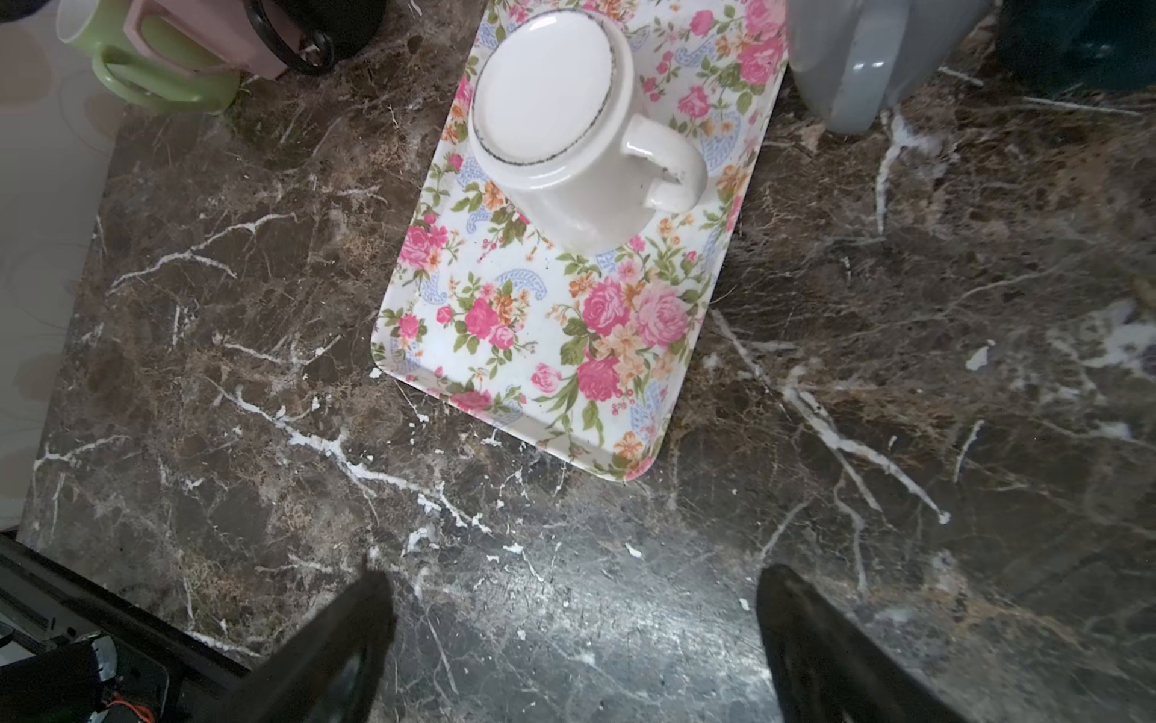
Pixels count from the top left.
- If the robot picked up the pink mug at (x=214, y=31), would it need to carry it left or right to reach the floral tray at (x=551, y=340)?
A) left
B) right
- B
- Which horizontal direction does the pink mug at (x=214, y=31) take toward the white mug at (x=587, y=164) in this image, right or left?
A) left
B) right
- B
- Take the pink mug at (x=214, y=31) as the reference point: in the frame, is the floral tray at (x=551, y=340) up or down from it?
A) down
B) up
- A
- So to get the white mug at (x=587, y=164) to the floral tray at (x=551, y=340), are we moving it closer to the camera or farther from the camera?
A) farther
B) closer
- A
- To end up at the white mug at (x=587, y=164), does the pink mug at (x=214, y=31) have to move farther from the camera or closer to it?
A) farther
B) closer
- B
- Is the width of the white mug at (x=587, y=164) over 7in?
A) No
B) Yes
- A
